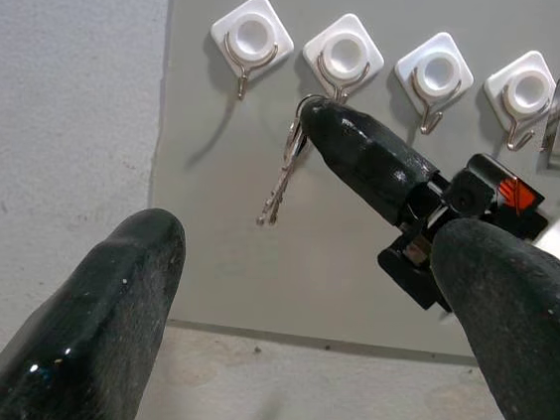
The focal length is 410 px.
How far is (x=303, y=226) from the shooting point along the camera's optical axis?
0.28 metres

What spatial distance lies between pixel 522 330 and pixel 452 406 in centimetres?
30.9

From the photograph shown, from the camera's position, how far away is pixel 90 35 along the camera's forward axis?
9.87 inches

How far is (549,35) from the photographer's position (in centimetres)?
25.5

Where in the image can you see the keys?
(282, 175)

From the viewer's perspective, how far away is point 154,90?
0.852 feet

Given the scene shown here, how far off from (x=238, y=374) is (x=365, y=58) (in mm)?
245

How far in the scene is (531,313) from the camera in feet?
0.22

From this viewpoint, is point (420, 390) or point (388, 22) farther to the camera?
point (420, 390)

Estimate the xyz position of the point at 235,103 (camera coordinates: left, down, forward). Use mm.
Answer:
(28, -69, 262)

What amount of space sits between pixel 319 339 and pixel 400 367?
0.229 ft

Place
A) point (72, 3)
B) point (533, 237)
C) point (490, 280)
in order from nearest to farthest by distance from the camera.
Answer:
point (490, 280), point (533, 237), point (72, 3)

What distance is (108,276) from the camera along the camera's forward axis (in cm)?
6.6

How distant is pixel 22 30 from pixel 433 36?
258mm

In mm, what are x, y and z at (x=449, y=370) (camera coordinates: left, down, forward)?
(-133, 126, 320)

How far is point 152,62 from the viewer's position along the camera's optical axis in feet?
0.84

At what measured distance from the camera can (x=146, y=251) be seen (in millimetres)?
75

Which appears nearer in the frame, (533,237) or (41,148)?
(533,237)
